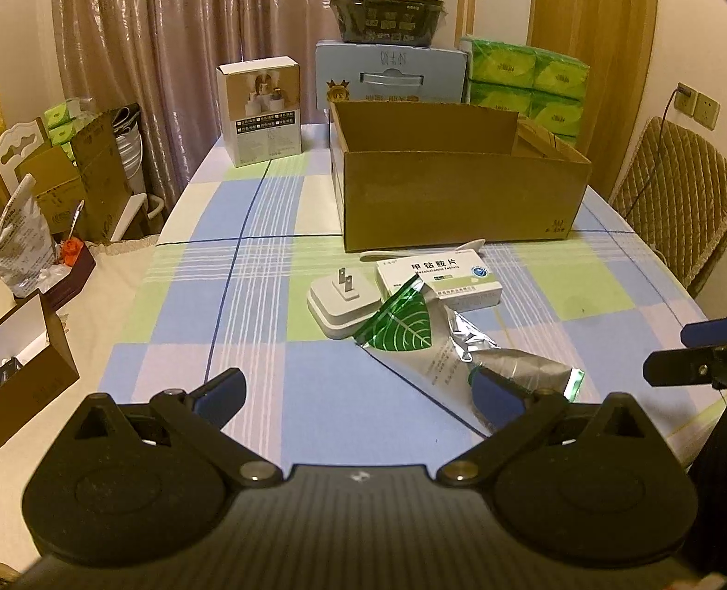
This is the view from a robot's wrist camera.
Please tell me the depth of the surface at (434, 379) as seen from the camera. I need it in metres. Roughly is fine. 0.27 meters.
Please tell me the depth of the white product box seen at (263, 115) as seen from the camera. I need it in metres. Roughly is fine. 0.54 meters.
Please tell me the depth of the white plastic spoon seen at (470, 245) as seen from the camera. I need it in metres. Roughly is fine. 0.40 meters.
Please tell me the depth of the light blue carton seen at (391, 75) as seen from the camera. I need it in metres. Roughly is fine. 0.53 meters.
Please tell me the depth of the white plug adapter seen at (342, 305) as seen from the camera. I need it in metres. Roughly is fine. 0.32 meters.
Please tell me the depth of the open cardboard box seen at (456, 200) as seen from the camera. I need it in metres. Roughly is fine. 0.39 meters.
